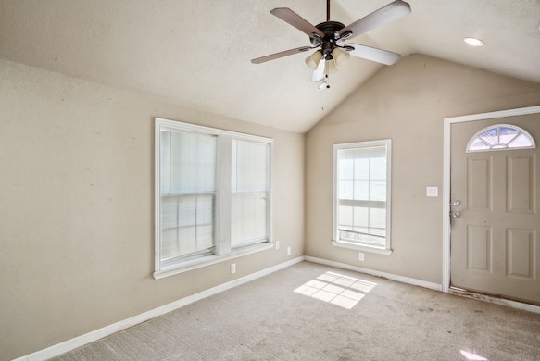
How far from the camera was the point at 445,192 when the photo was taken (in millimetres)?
3516

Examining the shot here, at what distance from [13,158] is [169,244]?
155 cm

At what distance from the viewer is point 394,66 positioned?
394cm

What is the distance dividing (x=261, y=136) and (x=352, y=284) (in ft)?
8.12

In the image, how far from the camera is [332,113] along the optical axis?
4626 mm

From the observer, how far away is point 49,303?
2279 millimetres

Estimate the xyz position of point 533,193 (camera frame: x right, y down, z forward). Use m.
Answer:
(2.86, 0.15, 2.96)

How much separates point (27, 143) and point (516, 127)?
186 inches

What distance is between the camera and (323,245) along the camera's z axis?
15.6 ft

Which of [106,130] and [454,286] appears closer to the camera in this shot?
[106,130]

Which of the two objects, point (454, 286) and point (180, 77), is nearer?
point (180, 77)

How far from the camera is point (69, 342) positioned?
2.36 metres

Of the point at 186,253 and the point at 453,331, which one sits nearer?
the point at 453,331

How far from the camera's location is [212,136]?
11.6 ft

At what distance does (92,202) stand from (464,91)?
4269 mm

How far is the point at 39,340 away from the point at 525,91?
521 cm

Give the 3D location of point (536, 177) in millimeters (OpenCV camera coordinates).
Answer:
(2877, -35, 2933)

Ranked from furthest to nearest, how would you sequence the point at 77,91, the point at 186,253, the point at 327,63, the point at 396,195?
the point at 396,195 → the point at 186,253 → the point at 77,91 → the point at 327,63

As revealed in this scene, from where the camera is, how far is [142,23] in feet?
7.16

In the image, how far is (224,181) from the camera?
3.65m

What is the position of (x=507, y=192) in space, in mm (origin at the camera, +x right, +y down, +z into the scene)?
(2711, 132, 3116)

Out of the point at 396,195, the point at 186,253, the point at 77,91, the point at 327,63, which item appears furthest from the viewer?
the point at 396,195

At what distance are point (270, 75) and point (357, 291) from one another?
292 cm
